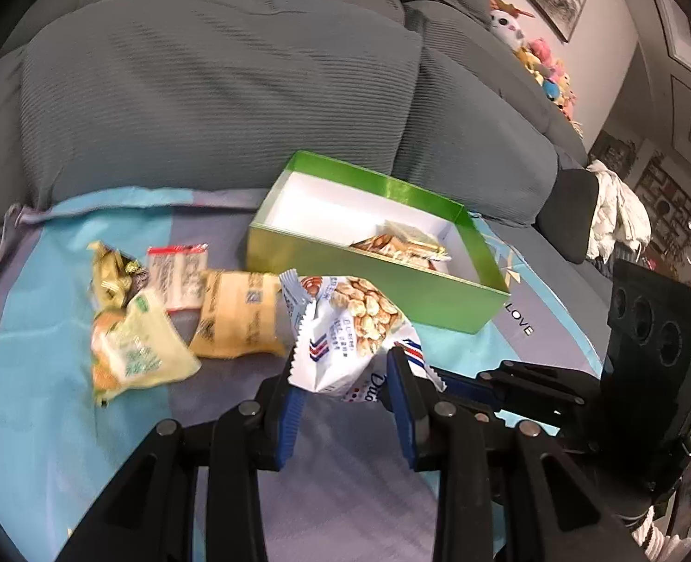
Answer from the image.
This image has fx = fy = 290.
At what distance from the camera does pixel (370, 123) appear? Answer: 400 millimeters.
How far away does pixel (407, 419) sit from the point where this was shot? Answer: 75 millimeters.
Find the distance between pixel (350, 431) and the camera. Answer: 195 millimeters.
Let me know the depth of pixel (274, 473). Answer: 156 millimeters.
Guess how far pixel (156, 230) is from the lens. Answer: 299 millimeters.
